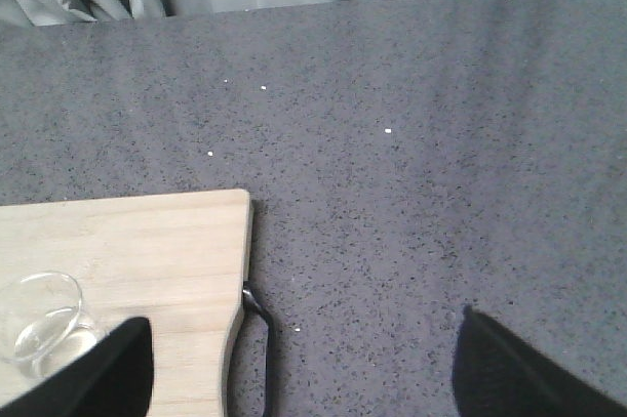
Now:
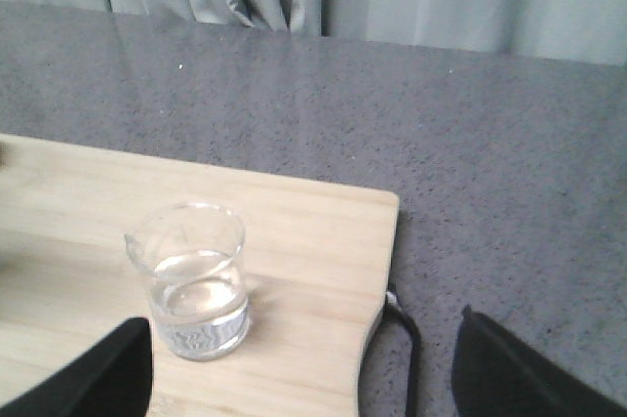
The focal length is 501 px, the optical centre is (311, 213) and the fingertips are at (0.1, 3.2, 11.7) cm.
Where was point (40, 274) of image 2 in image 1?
out of view
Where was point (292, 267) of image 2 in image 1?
[157, 291]
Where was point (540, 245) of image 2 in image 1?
[376, 205]
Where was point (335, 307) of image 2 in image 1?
[196, 320]
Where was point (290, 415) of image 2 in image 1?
out of view
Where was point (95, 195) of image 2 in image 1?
out of view
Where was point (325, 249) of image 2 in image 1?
[185, 264]
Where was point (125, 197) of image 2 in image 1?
out of view
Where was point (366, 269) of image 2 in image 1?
[223, 275]
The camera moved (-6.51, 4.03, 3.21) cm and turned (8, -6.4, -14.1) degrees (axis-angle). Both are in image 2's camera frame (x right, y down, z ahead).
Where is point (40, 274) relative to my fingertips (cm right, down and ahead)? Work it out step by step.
Match in image 1: out of view, so can't triangulate
Depth by eye ≈ 27.6 cm
Right of the camera = (x - centre x) * depth / focal length = (40 - 311) * 27.6 / 501 = -14.9 cm
Down from the camera = (y - centre y) * depth / focal length = (274 - 213) * 27.6 / 501 = 3.4 cm
From the fingertips = (right, down, depth) - fingertips = (-14.9, 3.4, 27.6) - (0.1, 3.2, 11.7) = (-15.0, 0.2, 15.9) cm
Is that point where the fingertips would close? no
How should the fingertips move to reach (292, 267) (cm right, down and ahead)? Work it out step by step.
Match in image 1: (157, 291)
Lens distortion: small
With the camera's turn undone = (157, 291) rotated by (-8, 6.4, 14.1) degrees = (190, 327)
Disparity in x = 190 - 292 = -102 px
Pixels from centre = 190 - 311 = -121 px
Depth = (focal length * move right - pixels from centre * move ahead) / disparity = (501 * (-6.51) - (-121) * 3.21) / (-102) = (-3261.51 - (-388.41)) / (-102) = -2873.1 / (-102) = 28.2 cm
Right of the camera = (x - centre x) * depth / focal length = (292 - 311) * 28.2 / 501 = -1.1 cm
Down from the camera = (y - centre y) * depth / focal length = (267 - 213) * 28.2 / 501 = 3.0 cm
From the fingertips = (right, down, depth) - fingertips = (-1.1, 3.0, 28.2) - (0.1, 3.2, 11.7) = (-1.2, -0.2, 16.5) cm
Is that point where the fingertips would close? no
